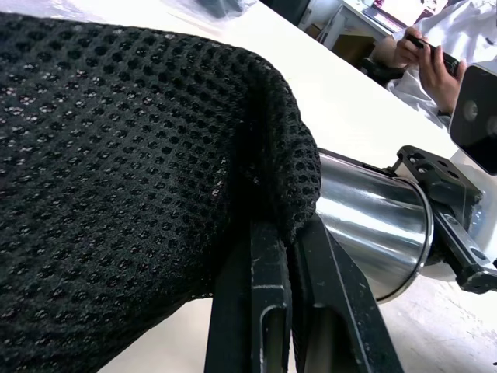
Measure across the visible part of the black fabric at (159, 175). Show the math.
True size ≈ 7.3 cm
Edges: (159, 32), (159, 319)
Apparent size = 319 - 32 = 287 px
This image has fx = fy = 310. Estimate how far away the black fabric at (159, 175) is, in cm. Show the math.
Distance from the camera = focal length * true size / apparent size = 310 * 7.3 / 287 = 7.9 cm
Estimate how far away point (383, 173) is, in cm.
13.8
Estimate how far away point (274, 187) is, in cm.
7.7
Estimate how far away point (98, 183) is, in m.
0.072
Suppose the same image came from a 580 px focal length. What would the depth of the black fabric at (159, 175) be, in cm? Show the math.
Distance from the camera = focal length * true size / apparent size = 580 * 7.3 / 287 = 14.8 cm
